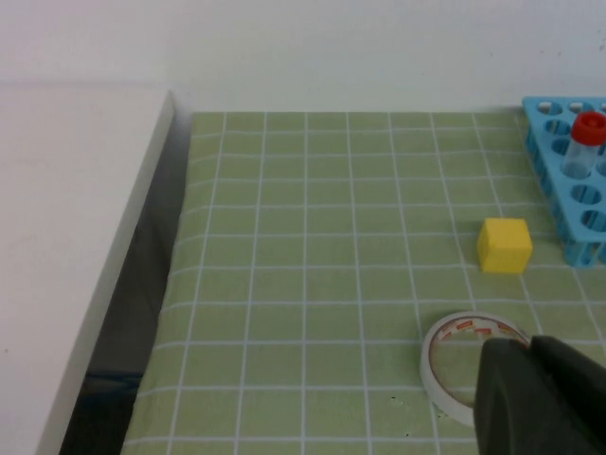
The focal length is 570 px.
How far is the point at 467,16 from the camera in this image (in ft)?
2.139

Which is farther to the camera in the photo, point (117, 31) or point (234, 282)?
point (117, 31)

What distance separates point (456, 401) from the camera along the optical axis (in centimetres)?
43.9

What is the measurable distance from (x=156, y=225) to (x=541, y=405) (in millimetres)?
812

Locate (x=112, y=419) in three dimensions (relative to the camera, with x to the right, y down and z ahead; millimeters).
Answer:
(-432, 416, 1302)

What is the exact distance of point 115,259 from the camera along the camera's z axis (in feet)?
1.784

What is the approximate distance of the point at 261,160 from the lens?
69.0cm

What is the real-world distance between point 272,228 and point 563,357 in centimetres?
51.0

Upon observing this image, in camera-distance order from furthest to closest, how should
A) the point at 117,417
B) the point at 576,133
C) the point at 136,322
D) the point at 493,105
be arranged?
the point at 117,417, the point at 136,322, the point at 493,105, the point at 576,133

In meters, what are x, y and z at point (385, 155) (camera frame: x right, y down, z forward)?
(0.097, -0.094, 0.689)

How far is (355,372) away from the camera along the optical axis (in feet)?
1.582

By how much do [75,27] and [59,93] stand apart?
86 mm

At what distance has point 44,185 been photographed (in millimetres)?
599

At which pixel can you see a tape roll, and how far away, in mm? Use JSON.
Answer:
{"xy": [464, 373], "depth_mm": 478}

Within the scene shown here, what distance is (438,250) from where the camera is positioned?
1.893 feet

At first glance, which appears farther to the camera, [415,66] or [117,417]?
[117,417]

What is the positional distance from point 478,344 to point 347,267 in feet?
0.461

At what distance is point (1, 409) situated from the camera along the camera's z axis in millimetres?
420
